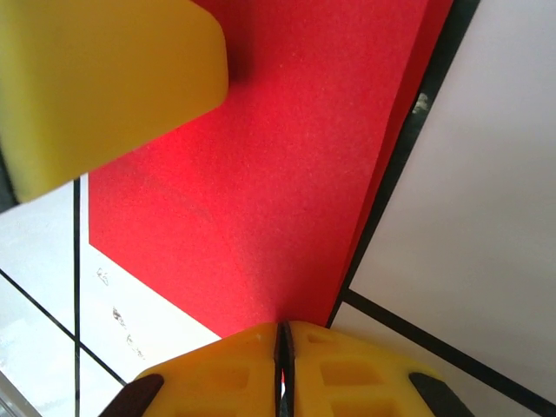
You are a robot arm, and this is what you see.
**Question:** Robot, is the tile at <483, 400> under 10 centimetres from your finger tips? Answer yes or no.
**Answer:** yes

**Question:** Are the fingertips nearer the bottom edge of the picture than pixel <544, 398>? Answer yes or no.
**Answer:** no

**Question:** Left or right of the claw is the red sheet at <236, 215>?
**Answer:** left

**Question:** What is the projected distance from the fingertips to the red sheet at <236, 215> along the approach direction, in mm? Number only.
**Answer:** 11

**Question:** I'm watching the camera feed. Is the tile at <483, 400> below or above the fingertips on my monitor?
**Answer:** below

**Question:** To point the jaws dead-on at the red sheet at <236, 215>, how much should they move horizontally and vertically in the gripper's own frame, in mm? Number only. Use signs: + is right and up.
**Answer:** [-13, 32]

